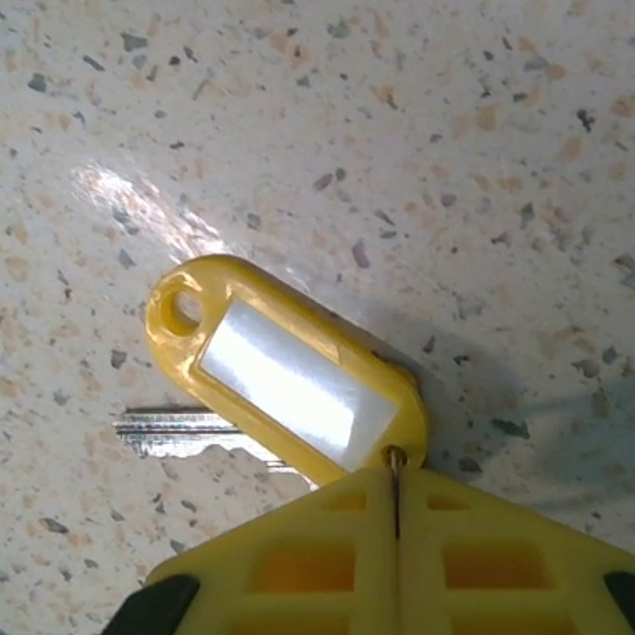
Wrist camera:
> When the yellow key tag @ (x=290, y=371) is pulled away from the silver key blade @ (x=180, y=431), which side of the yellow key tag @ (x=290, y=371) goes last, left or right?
Left
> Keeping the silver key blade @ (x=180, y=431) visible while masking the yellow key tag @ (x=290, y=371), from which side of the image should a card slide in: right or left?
Right
